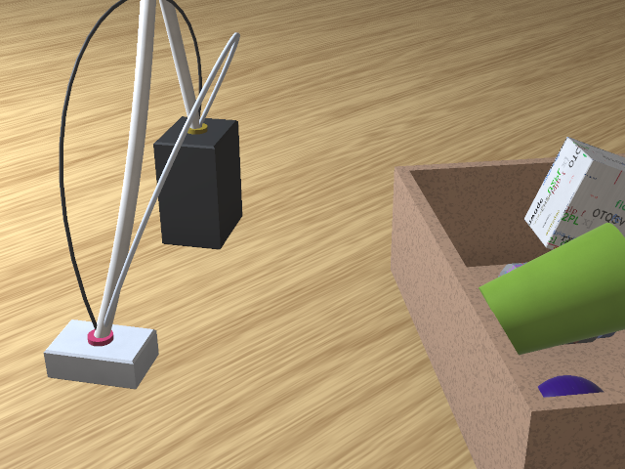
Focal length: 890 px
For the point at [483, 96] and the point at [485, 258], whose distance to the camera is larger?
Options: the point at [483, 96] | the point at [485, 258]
the point at [483, 96]
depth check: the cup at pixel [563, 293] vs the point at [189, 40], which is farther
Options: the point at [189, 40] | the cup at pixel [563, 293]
the point at [189, 40]
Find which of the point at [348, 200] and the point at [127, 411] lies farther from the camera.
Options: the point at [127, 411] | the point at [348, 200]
the point at [348, 200]
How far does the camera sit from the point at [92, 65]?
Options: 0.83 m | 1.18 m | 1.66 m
1.66 m
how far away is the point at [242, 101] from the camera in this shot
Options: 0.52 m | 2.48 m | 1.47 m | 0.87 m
1.47 m
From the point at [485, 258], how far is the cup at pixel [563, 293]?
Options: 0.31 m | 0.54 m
0.31 m
